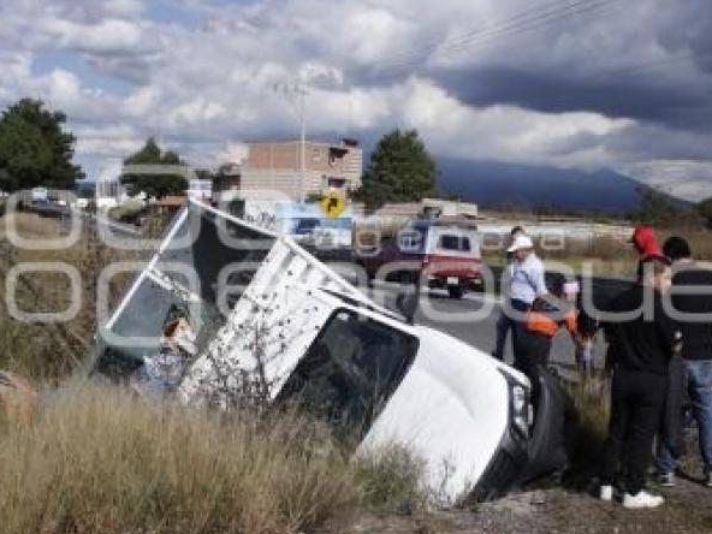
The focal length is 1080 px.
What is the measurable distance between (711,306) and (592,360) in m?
5.10

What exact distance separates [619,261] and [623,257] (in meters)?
2.53

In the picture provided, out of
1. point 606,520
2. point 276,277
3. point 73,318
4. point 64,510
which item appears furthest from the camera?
point 73,318

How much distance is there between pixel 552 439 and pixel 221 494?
7.17ft

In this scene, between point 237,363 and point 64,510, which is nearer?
point 64,510

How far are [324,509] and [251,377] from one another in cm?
137

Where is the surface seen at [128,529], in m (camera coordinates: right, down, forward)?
(-1.01, 1.16, 4.81)

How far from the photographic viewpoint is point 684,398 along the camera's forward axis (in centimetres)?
769

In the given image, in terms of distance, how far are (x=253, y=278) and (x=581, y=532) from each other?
2.78 metres

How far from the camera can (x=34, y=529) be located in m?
4.54

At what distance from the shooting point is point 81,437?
5.29m

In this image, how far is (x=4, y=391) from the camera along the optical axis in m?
6.45

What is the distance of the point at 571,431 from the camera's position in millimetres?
6785

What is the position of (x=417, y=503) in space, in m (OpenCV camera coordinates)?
(0.33, 1.27, 5.84)

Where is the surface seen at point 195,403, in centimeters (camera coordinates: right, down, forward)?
(-95, 81, 641)

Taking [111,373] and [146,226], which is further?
[146,226]

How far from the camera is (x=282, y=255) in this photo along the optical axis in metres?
7.29

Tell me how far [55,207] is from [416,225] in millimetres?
23143

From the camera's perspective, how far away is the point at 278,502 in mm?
5171

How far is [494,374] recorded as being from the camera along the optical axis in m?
6.30

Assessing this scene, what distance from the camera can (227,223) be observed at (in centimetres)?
801

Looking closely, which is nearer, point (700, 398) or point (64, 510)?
point (64, 510)

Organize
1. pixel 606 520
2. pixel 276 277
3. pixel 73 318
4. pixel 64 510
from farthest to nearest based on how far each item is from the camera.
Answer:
pixel 73 318 > pixel 276 277 > pixel 606 520 > pixel 64 510
